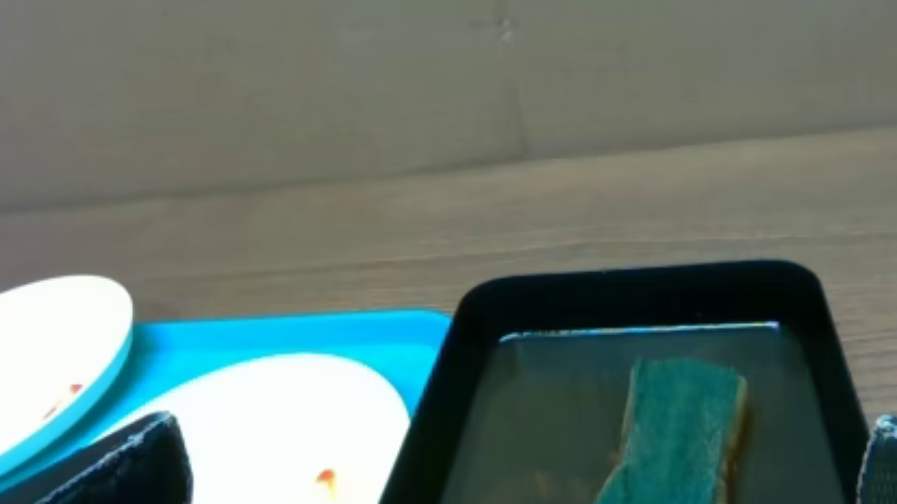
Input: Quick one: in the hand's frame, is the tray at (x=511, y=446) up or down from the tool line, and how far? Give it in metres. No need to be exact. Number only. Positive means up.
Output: -0.18
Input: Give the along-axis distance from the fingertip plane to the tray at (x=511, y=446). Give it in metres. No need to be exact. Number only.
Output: 0.18
